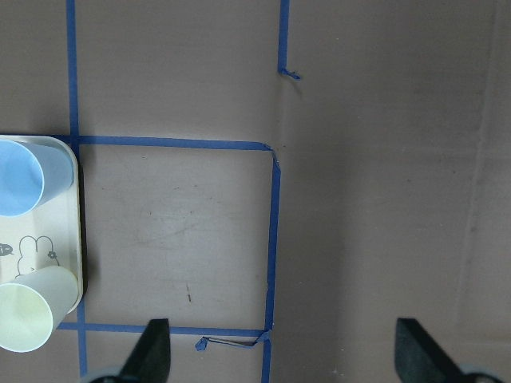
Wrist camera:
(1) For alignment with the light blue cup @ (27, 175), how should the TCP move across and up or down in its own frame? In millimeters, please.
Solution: Left by 288 millimeters; up by 49 millimeters.
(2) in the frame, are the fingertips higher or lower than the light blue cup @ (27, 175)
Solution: Lower.
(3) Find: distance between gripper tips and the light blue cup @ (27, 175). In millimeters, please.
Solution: About 410 millimeters.
